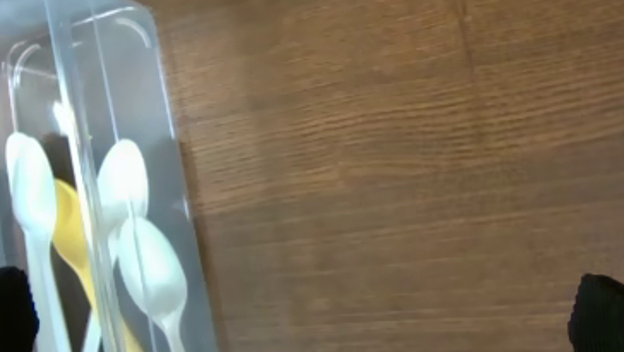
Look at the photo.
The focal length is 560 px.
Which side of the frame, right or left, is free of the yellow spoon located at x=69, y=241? Right.
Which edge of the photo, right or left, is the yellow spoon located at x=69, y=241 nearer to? Left.
